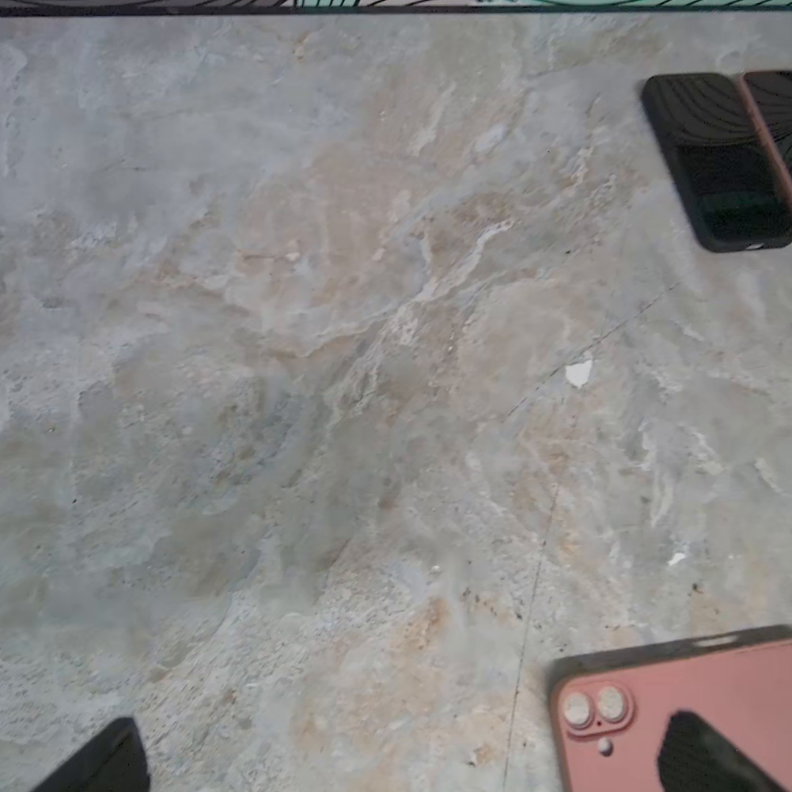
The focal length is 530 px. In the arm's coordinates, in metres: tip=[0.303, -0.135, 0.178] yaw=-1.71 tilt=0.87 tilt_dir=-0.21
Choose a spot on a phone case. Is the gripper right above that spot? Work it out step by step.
Phone case: pixel (768, 691)
Going straight down, the gripper lands at: (365, 700)
Error right in the picture: about 0.205 m
Error up in the picture: about 0.001 m
Picture right, in the arm's axes = (cos(yaw), sin(yaw)) = (cos(-1.71), sin(-1.71)) = (-0.139, -0.990)
Picture up, in the arm's axes = (-sin(yaw), cos(yaw)) = (0.990, -0.139)
Move = error right * picture right + error up * picture up = 0.205 * (-0.139, -0.990) + 0.001 * (0.990, -0.139) = (-0.028, -0.203) m
Goal = tip + move = (0.303, -0.135) + (-0.028, -0.203) = (0.275, -0.338) m
Distance to move = sqrt((-0.028)^2 + (-0.203)^2) = 0.205 m
Lined up (within 0.02 m)? 0.205 >= 0.02, so no
